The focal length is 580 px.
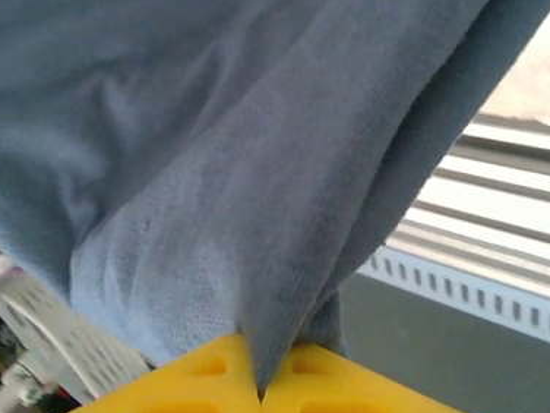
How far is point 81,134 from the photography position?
0.18m

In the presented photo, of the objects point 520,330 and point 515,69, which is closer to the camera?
point 515,69

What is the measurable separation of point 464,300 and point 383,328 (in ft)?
0.32

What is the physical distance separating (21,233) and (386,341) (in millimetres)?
370

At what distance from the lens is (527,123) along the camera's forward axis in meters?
0.28

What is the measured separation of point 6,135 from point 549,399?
0.39 metres

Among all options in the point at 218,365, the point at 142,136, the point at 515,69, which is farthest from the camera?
the point at 515,69

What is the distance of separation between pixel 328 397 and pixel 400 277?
0.35m

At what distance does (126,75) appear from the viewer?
0.19 meters

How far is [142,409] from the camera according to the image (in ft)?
0.23

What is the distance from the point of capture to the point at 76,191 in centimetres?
17.7

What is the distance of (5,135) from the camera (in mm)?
178

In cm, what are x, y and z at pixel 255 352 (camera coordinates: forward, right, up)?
(8.3, -0.3, -2.0)

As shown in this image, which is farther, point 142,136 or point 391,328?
point 391,328

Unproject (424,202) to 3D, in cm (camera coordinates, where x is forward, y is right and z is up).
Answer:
(35.4, 9.1, 0.3)

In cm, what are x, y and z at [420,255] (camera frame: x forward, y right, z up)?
(38.7, 9.6, -3.1)

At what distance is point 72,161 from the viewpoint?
177 mm

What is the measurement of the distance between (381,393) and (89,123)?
138 millimetres

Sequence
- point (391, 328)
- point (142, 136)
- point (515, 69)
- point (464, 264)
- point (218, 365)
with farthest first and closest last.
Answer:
point (391, 328)
point (464, 264)
point (515, 69)
point (142, 136)
point (218, 365)

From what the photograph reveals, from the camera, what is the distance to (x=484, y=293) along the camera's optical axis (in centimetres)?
37.6

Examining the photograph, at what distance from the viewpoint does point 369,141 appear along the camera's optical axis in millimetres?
94

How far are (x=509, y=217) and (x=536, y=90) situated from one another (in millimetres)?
84
